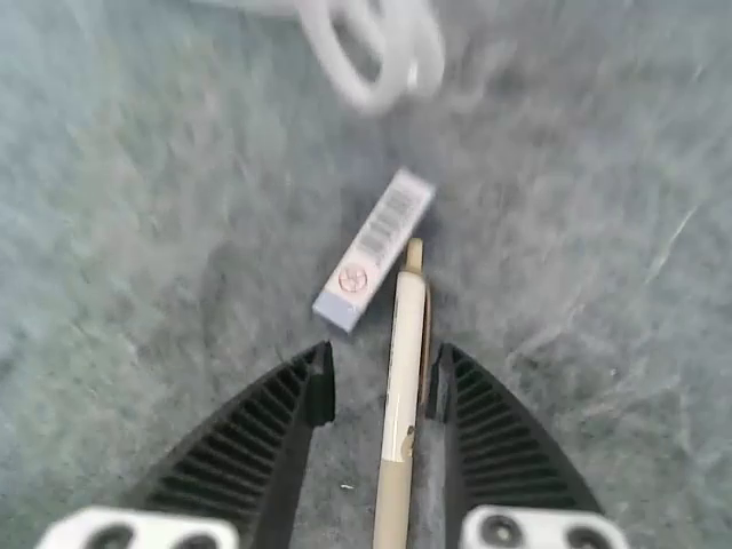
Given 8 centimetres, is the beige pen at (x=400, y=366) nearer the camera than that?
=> no
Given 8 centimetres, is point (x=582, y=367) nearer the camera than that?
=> no
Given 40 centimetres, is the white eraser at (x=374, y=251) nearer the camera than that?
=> yes
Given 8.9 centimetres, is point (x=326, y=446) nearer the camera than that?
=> no
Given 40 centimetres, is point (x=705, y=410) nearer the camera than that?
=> yes
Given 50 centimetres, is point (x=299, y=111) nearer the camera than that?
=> yes
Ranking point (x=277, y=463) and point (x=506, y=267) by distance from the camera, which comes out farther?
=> point (x=506, y=267)
